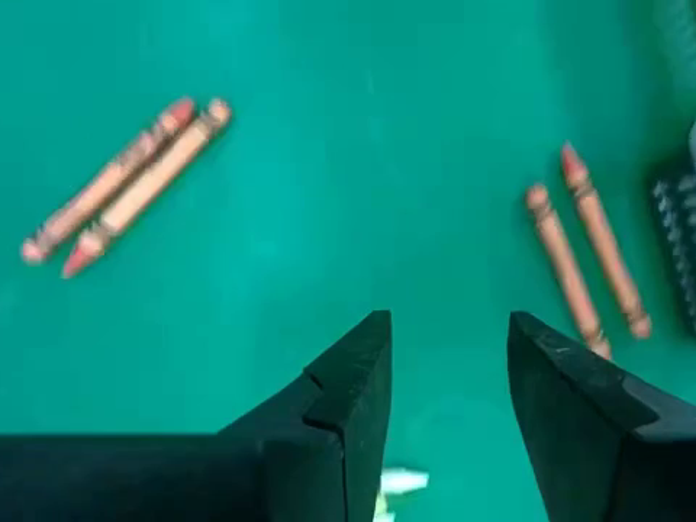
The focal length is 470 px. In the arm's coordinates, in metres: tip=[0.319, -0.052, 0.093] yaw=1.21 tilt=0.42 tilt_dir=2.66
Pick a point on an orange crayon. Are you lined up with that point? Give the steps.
Orange crayon: pixel (119, 171)
Going straight down, the gripper lands at: (426, 312)
Error right in the image: about -0.125 m
Error up in the image: about 0.057 m
Image right, in the arm's axes = (cos(yaw), sin(yaw)) = (cos(1.21), sin(1.21)) = (0.353, 0.936)
Image up, in the arm's axes = (-sin(yaw), cos(yaw)) = (-0.936, 0.353)
Move = error right * image right + error up * image up = -0.125 * (0.353, 0.936) + 0.057 * (-0.936, 0.353) = (-0.097, -0.097) m
Goal = tip + move = (0.319, -0.052) + (-0.097, -0.097) = (0.222, -0.149) m
Length of the move = sqrt((-0.097)^2 + (-0.097)^2) = 0.137 m
Lined up (within 0.02 m)? 0.137 >= 0.02, so no
